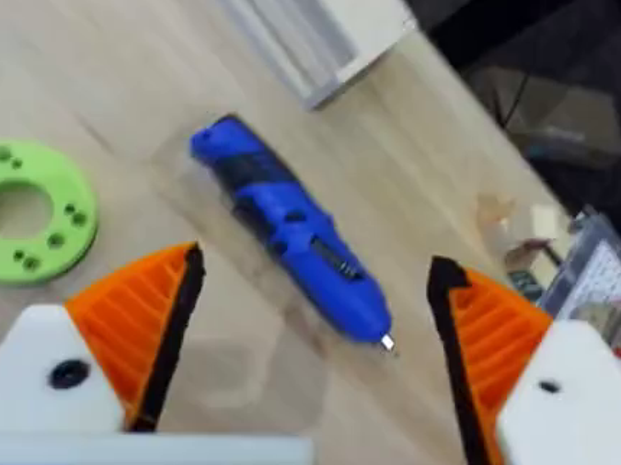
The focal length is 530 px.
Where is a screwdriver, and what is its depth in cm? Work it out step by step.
Pixel: (292, 233)
Opposite edges: (275, 256), (326, 211)
Apparent size = √((326 - 275)² + (256 - 211)²) = 68 px
Real size ≈ 5.0 cm
Depth = focal length × real size / apparent size = 530 × 5.0 / 68 = 39.0 cm
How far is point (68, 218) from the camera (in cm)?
32.4
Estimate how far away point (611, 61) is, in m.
2.248
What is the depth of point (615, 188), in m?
2.087
